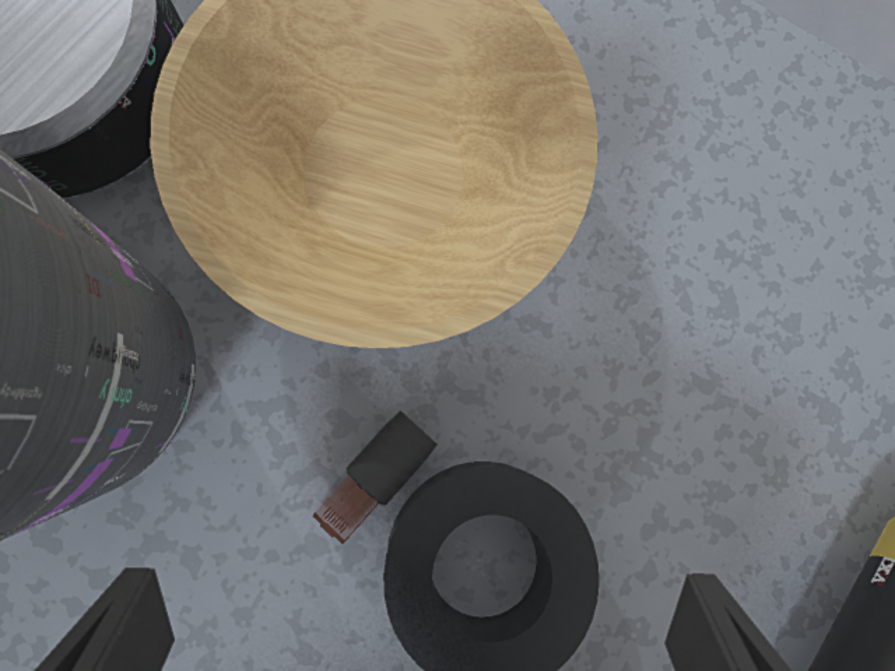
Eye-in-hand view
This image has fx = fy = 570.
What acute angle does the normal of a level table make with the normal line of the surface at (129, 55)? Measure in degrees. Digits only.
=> 45
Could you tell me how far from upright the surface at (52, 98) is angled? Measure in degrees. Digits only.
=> 90
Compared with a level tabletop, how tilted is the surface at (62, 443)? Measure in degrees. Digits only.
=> 86
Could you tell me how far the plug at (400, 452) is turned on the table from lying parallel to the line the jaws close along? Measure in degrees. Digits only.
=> 49
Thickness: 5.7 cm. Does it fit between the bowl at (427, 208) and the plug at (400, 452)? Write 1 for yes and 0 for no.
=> 0
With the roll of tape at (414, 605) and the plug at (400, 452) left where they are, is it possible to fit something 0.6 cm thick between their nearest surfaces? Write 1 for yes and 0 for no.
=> 0
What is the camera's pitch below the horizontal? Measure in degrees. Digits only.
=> 81
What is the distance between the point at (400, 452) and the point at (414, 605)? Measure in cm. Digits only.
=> 3.9
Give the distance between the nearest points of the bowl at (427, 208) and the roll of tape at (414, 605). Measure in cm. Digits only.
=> 3.7
